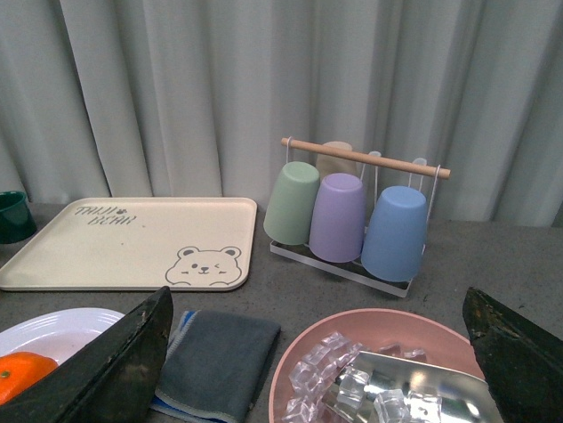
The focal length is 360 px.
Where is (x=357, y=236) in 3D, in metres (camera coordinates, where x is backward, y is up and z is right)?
(-0.472, -0.033, 0.101)

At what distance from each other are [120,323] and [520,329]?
0.092 metres

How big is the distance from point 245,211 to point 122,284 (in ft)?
0.887

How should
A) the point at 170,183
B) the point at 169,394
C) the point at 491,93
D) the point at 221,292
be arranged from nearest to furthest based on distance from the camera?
1. the point at 169,394
2. the point at 221,292
3. the point at 491,93
4. the point at 170,183

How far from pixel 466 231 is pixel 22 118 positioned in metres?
0.855

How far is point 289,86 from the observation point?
0.598 metres

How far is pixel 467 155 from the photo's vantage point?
0.662 m

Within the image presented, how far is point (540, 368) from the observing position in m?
0.073

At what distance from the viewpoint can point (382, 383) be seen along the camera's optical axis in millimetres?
296

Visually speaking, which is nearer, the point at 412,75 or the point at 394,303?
the point at 394,303

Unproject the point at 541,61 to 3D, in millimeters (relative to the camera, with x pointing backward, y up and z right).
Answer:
(-545, 232, 401)

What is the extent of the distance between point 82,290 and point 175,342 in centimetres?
20.3

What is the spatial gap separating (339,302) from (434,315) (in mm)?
127

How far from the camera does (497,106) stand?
1.974 feet

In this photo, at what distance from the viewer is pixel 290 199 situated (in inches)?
19.29

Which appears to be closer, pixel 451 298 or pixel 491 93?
pixel 451 298

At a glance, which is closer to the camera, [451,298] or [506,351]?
[506,351]

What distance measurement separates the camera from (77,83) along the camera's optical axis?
24.25 inches

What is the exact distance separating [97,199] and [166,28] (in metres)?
0.382

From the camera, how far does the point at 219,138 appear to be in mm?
676

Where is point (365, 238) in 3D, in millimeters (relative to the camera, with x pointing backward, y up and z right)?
(-469, -35, 112)

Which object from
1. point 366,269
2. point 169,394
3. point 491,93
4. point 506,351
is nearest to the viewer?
point 506,351

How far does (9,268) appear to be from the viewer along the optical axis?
0.553 metres
